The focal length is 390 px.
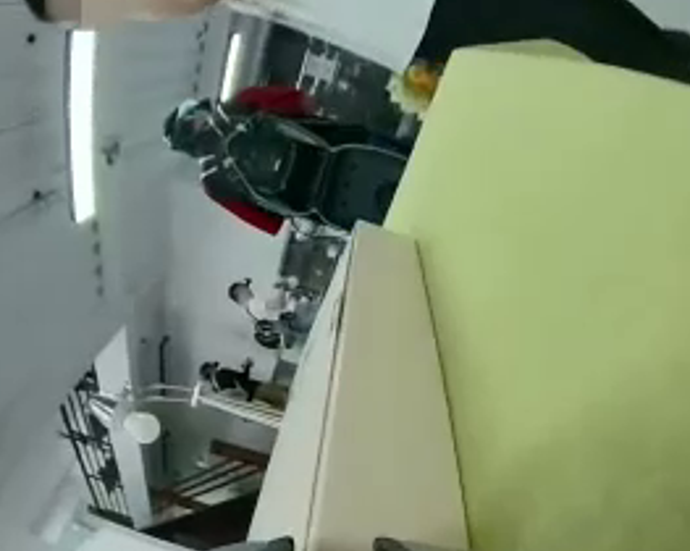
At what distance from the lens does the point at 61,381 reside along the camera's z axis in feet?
9.442

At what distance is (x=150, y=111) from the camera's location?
3.723m

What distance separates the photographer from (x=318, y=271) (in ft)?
15.322

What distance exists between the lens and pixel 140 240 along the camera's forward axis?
4.211m

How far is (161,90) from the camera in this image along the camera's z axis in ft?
12.479

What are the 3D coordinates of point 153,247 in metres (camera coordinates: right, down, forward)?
(-2.320, -0.395, 4.596)

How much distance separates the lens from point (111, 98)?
2.992m

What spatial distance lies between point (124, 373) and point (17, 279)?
7.383ft

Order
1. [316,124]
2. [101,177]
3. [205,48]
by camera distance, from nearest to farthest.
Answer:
[316,124]
[101,177]
[205,48]

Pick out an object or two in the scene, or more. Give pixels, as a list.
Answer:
- folder (373, 397)

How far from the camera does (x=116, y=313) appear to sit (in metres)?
3.759

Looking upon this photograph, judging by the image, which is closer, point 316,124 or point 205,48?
point 316,124

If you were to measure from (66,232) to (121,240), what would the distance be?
3.088ft

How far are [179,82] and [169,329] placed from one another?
3143 mm

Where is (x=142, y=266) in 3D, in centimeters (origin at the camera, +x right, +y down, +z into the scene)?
(-237.9, -17.1, 441.8)

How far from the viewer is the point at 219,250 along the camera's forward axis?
473.9 cm

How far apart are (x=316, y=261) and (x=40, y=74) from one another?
3214mm
